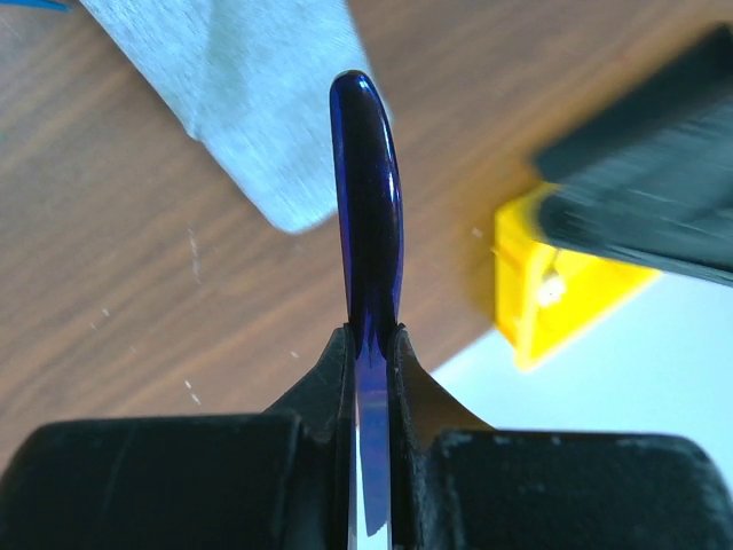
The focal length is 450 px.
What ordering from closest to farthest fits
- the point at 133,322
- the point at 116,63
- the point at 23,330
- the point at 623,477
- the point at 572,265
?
the point at 623,477, the point at 116,63, the point at 23,330, the point at 133,322, the point at 572,265

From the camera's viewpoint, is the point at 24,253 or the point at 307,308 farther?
the point at 307,308

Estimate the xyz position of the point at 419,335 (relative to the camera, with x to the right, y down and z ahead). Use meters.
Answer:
(0.046, 0.055, 0.473)

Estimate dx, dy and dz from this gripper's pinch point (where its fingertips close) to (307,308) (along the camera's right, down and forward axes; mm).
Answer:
(-51, 2, 197)

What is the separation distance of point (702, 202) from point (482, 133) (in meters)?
0.237

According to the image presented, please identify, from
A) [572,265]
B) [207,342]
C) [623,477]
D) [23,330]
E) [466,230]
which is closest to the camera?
[623,477]

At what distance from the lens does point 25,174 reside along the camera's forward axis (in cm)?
18.8

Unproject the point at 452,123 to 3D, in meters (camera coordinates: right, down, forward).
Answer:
(0.051, -0.106, 0.299)

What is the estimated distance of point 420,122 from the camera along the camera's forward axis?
0.284 metres

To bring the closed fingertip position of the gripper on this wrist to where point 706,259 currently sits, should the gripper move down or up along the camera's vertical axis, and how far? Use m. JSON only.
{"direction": "up", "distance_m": 0.023}

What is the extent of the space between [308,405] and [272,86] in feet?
0.523

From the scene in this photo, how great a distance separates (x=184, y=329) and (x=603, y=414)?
45.8 cm

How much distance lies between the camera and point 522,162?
0.368 metres

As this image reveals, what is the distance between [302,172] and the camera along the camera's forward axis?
0.226 meters

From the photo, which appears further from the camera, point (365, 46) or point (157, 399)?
point (157, 399)

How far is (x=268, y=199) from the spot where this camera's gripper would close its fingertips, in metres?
0.112

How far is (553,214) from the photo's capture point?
112 millimetres

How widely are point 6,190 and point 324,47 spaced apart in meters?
0.149

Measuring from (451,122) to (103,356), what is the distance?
26.6cm

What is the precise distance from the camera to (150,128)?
0.203m

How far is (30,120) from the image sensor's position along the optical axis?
177 millimetres

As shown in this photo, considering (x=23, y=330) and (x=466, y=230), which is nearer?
(x=23, y=330)

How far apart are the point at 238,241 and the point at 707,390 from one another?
1.715 feet

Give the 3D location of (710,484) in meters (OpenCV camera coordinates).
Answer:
(0.023, 0.014, 0.031)

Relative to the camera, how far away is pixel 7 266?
0.686 ft

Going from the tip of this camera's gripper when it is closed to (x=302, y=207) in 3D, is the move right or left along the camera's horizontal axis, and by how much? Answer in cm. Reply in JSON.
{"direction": "left", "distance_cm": 3.7}

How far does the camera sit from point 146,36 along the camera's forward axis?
159mm
